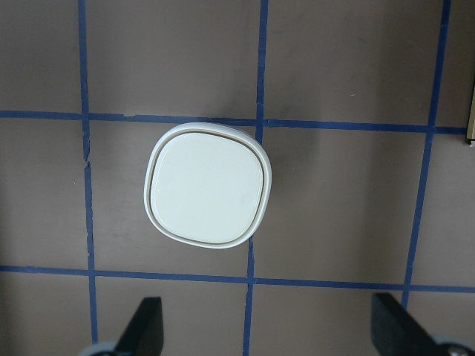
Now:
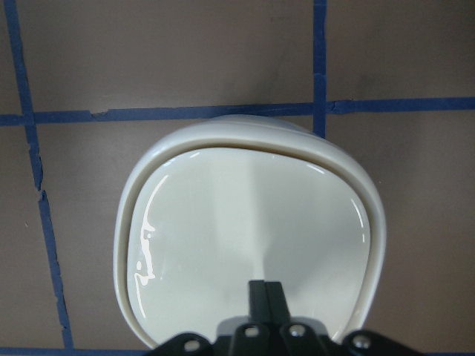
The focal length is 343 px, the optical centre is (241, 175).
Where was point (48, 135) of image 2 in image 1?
[96, 127]
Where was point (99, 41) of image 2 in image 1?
[134, 75]
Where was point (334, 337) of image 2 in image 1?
[247, 227]
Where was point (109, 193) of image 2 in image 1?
[130, 165]
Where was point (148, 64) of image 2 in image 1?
[161, 90]
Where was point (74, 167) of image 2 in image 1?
[110, 148]
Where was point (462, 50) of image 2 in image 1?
[339, 95]
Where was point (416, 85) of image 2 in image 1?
[314, 113]
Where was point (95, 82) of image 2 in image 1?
[129, 98]
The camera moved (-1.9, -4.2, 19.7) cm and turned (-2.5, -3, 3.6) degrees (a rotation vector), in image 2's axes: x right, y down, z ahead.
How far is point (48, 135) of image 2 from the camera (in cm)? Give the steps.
In image 1: (96, 127)
Lens distortion: small
Without the rotation = (96, 127) rotated by (2.5, 3, -3.6) degrees = (113, 121)
Disparity in x = 113 − 48 = 65 px
Pixels from centre = 113 − 241 = -128 px
Depth = (focal length × move right − pixels from centre × move ahead) / disparity = (343 × (-1.9) − (-128) × 19.7) / 65 = (-651.7 − (-2521.6)) / 65 = 1869.9 / 65 = 28.8 cm
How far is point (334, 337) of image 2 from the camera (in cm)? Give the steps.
In image 1: (247, 227)
Lens distortion: small
Without the rotation = (247, 227) rotated by (2.5, 3, -3.6) degrees = (268, 211)
Disparity in y = 211 − 337 = -126 px
Pixels from centre = 211 − 175 = 36 px
Depth = (focal length × move down − pixels from centre × move ahead) / disparity = (343 × (-4.2) − 36 × 19.7) / (-126) = (-1440.6 − 709.2) / (-126) = -2149.8 / (-126) = 17.1 cm
